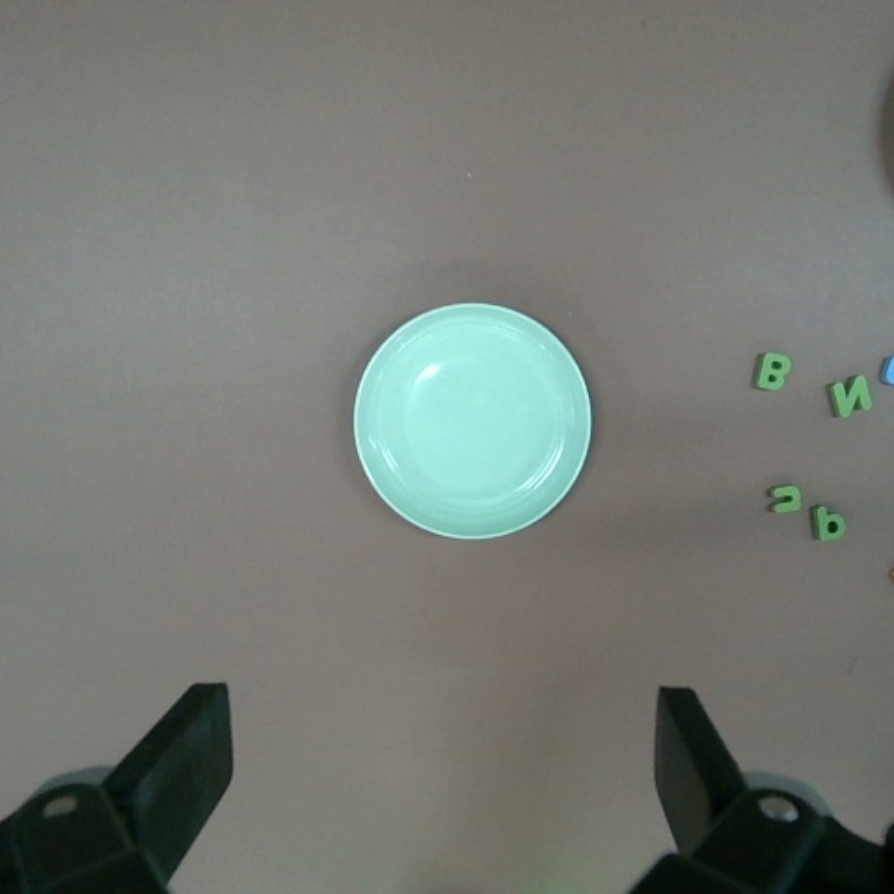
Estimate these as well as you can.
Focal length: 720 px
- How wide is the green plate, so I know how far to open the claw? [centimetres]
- 20.1 centimetres wide.
